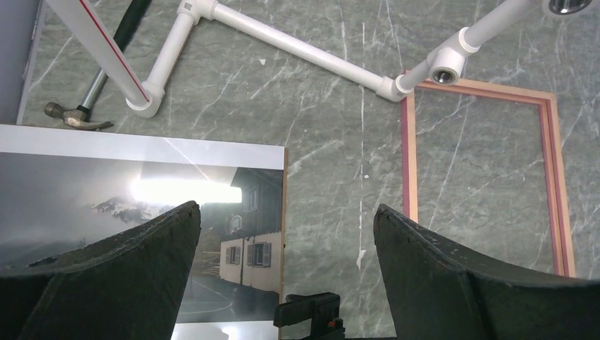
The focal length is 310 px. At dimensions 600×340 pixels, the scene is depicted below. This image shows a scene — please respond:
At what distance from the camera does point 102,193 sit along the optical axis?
423 mm

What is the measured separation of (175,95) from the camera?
469mm

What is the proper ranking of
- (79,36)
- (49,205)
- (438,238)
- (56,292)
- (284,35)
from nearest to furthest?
(56,292) < (438,238) < (79,36) < (49,205) < (284,35)

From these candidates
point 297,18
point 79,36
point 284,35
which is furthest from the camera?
point 297,18

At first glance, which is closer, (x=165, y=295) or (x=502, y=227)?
(x=165, y=295)

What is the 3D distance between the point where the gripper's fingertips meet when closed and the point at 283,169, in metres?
0.34

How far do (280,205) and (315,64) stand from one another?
250mm

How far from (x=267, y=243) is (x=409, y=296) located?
37.4cm

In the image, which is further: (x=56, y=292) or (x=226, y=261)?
(x=226, y=261)

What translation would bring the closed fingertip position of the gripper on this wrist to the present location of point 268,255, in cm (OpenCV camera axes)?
(-4.0, 10.7, 30.8)

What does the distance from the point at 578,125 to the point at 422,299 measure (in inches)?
31.12

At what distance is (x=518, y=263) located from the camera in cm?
55.4

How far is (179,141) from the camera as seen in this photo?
45.6 cm

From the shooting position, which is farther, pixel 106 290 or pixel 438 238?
pixel 438 238

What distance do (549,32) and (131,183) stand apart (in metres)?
0.88

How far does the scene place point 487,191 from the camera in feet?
1.85

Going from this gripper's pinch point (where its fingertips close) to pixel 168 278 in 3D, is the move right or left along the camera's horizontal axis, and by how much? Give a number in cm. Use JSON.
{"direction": "left", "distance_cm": 4.2}

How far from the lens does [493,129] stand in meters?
0.59

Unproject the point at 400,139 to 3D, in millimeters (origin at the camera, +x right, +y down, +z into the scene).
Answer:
(180, -58, 542)

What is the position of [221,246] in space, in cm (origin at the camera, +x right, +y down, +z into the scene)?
(-11.3, 10.8, 44.6)

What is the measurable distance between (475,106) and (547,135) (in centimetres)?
16.7

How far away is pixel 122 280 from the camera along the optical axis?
0.272ft

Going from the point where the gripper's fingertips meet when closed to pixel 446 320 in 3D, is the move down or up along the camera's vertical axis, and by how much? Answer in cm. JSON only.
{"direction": "down", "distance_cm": 2.0}

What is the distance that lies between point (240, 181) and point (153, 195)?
0.12m

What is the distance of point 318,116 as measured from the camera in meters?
0.51

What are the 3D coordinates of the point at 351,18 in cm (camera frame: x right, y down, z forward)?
(9.6, -28.1, 55.9)

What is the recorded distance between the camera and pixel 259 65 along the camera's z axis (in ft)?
1.66
